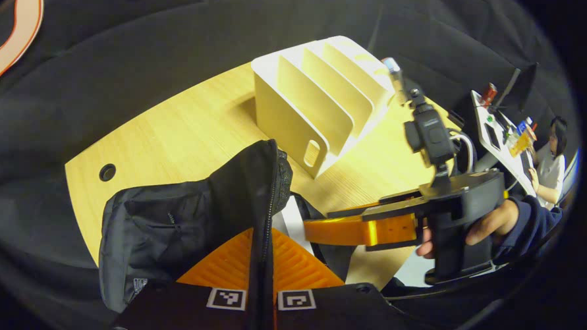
Work out how far pixel (295,270) is from the camera's viewpoint. Report lengths in centimetres. 9.5 cm
What's the depth of pixel (102,111) in this frame in centimetres? 36.0 cm
Is pixel (176,209) more than 56 cm from where the picture was taken? (Y/N) N
Give me the direct distance from pixel (207,66) to pixel (242,128). Report lengths in centimetres. 26.2 cm
From the camera, how far is pixel (206,65) in centimetres? 52.0 cm
Measure how far pixel (206,65) and pixel (176,209) are from each other. Report lengths in centimetres. 47.7 cm
